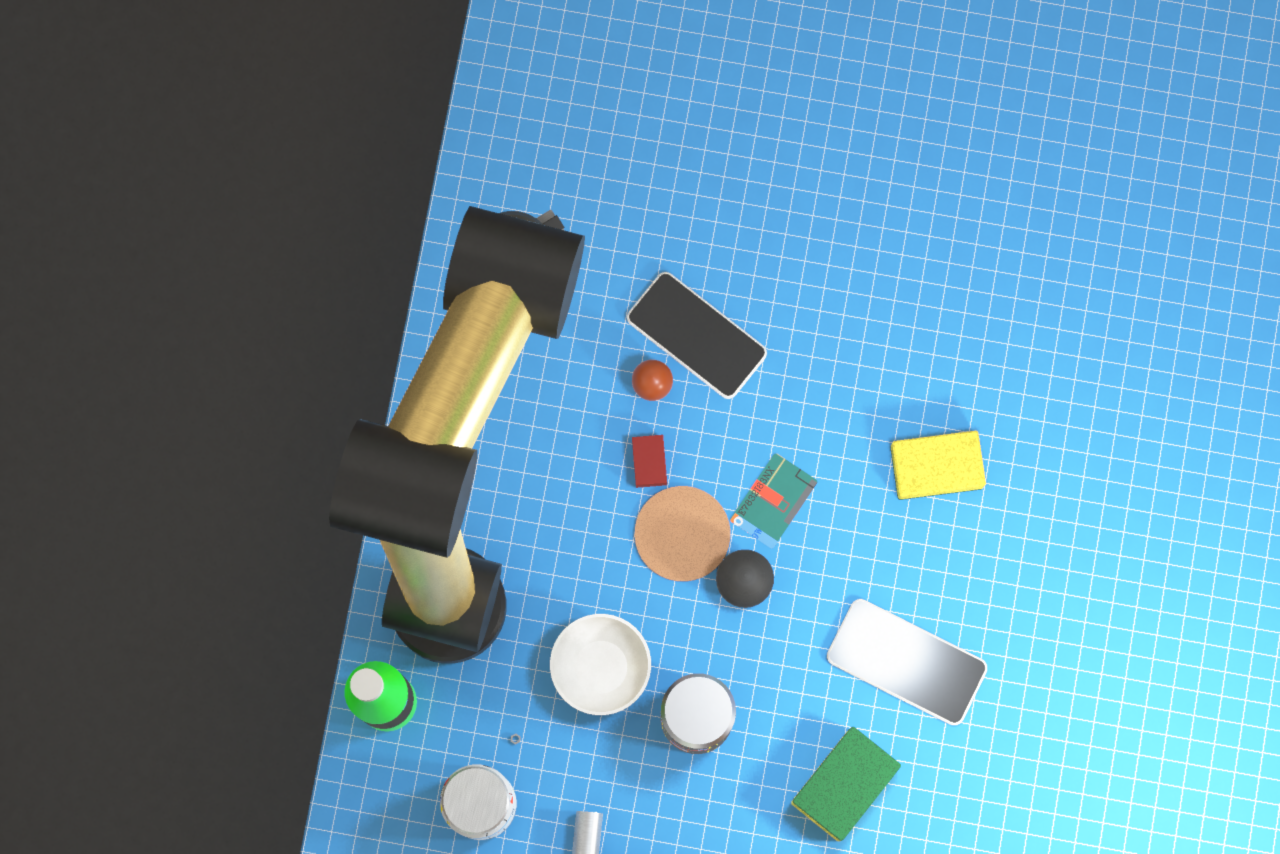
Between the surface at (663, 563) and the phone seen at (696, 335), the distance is 0.24 metres.
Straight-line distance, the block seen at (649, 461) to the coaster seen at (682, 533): 0.08 metres.
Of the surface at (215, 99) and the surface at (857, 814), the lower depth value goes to the surface at (857, 814).
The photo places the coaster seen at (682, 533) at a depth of 3.04 metres.
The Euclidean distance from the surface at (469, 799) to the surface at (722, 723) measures 0.26 metres.
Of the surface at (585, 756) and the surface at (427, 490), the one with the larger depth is the surface at (585, 756).
